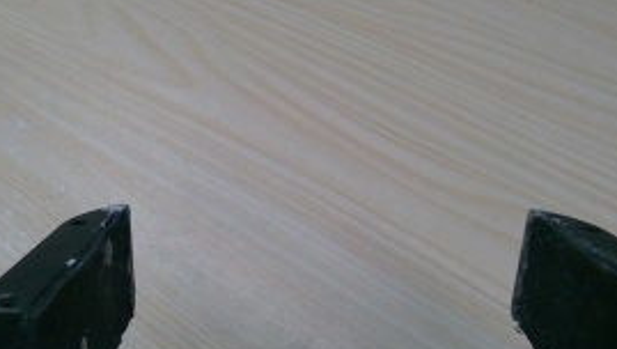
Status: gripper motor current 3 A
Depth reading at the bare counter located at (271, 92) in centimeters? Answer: 22.1
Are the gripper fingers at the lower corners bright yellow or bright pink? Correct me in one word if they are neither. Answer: Black
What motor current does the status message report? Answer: 3 A
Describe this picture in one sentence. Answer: A pale surface with a wood-grain pattern fills the view, with a worn black gripper finger at each lower corner.
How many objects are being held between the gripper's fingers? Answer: There are no objects between the fingers.
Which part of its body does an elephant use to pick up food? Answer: Its trunk
